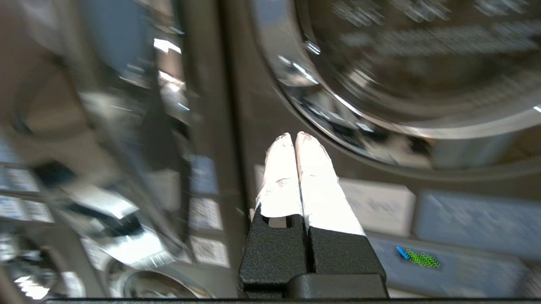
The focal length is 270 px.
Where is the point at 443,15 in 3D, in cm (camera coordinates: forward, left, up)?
(33.4, -21.1, 16.8)

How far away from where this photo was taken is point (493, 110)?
1.170 ft

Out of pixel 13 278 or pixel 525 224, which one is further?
pixel 13 278

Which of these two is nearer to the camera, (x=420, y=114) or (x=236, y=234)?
(x=420, y=114)

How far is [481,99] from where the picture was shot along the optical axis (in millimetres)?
359

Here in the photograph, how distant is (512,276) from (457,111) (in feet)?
0.966

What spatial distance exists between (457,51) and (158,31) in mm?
488

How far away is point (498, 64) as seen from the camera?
0.338 metres

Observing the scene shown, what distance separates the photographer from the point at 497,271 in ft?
1.449

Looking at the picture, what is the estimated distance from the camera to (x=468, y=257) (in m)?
0.448

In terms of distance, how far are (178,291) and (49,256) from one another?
64.7 cm

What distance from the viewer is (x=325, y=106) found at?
0.430 m

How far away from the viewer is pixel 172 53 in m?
0.531

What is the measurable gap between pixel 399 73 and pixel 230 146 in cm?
36.5

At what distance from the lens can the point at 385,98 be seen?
39.6cm

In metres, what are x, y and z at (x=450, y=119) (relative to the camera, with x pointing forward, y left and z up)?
(0.376, -0.245, 0.045)

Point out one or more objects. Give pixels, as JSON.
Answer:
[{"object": "chrome-ringed glass door", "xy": [380, 105]}]

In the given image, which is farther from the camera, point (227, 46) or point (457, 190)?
point (227, 46)
